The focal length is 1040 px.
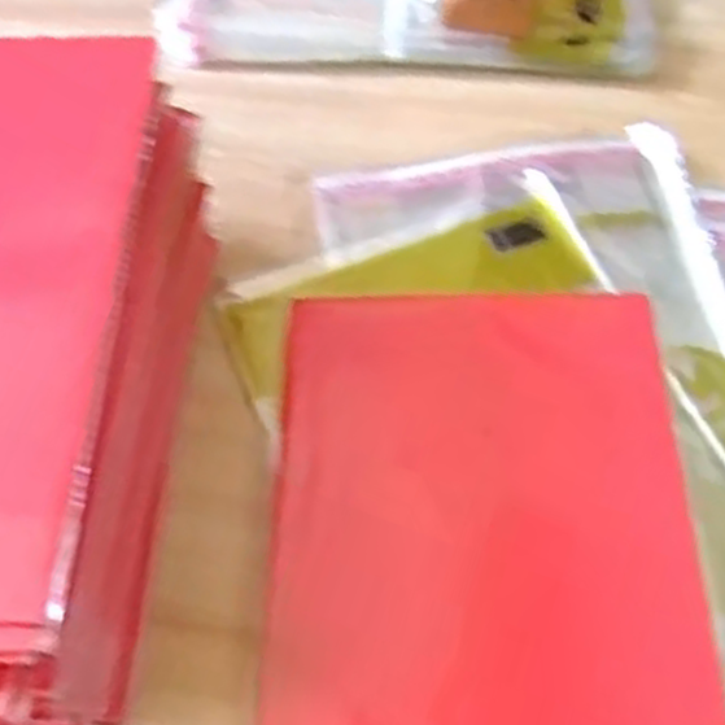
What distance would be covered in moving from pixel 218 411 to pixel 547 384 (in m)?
0.181

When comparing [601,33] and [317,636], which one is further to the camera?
[601,33]

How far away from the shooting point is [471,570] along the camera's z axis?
54.2 cm

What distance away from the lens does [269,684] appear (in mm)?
505

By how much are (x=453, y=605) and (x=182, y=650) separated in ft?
0.454

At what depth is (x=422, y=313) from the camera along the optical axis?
58.8cm

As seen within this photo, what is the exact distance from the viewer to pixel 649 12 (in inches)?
28.91

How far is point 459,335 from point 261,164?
17.7 cm

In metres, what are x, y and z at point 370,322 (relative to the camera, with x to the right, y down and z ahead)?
(0.004, -0.023, 0.586)

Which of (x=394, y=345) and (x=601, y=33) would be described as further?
(x=601, y=33)

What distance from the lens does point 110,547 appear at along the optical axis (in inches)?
18.85

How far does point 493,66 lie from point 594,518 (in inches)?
13.09

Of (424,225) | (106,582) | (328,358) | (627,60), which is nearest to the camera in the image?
(106,582)

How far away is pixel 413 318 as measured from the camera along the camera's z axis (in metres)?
0.588

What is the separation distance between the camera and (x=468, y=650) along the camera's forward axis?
52.6 cm

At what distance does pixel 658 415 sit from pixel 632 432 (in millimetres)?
17

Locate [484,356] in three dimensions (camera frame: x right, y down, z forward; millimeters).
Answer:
(68, -4, 579)

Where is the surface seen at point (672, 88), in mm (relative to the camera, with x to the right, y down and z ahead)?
(214, -189, 708)

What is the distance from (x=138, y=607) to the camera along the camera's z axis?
0.494 m

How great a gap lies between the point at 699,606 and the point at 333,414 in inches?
8.26

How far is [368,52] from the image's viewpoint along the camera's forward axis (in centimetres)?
71.2

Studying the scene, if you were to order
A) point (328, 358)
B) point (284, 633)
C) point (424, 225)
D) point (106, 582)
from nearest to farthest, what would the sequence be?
1. point (106, 582)
2. point (284, 633)
3. point (328, 358)
4. point (424, 225)

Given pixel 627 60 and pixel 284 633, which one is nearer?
pixel 284 633
